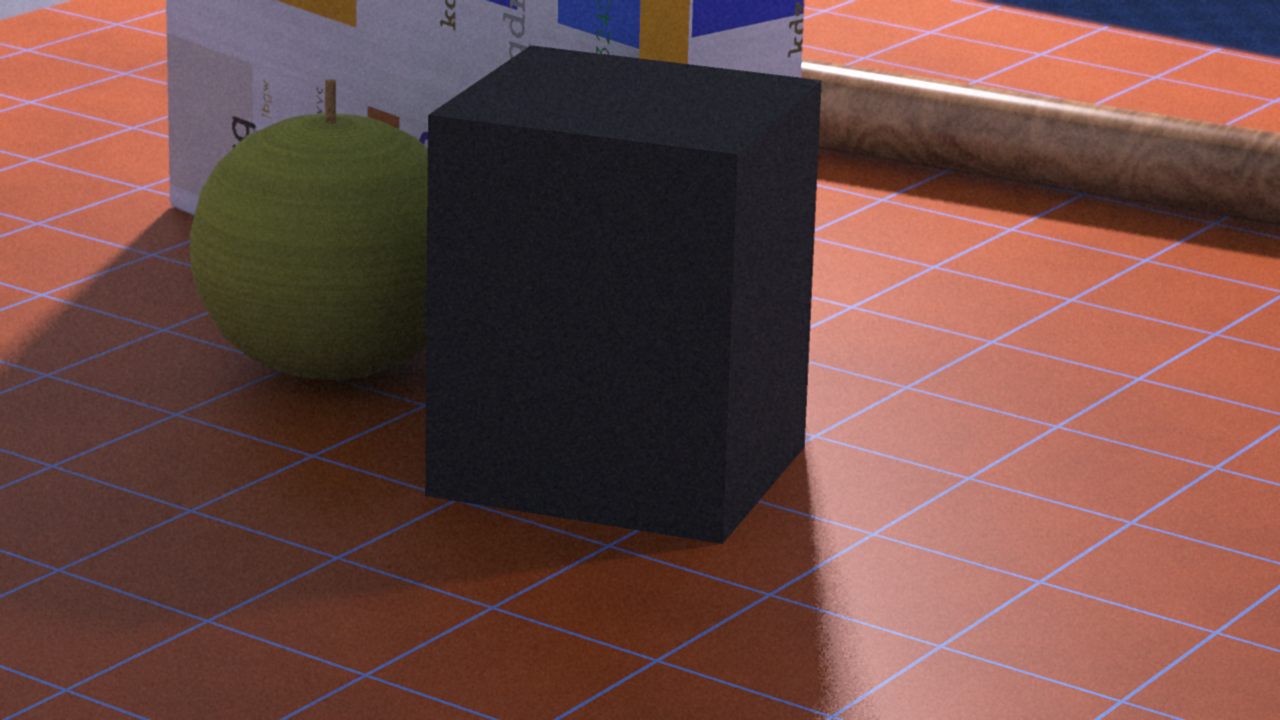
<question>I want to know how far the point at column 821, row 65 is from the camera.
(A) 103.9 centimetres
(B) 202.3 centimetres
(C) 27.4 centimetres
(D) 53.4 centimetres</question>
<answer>A</answer>
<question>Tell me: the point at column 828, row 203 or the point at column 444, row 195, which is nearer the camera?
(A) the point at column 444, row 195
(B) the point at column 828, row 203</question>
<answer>A</answer>
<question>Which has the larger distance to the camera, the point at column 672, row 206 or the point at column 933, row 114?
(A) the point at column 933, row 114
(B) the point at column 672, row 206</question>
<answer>A</answer>
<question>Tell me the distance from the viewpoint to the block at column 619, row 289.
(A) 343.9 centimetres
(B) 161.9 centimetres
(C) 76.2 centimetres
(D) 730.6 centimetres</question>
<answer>C</answer>
